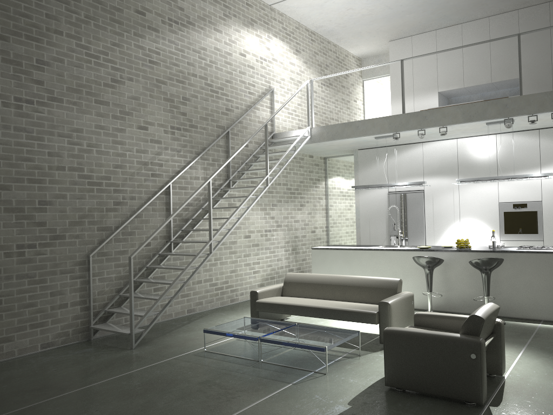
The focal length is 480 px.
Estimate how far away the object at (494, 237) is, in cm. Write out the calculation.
Edge pixels: (492, 230), (494, 248)
Real size ≈ 29.3 cm
Size in pixels = √((494 - 492)² + (248 - 230)²) = 18 px
Distance = focal length × real size / size in pixels = 480 × 29.3 / 18 = 781.3 cm
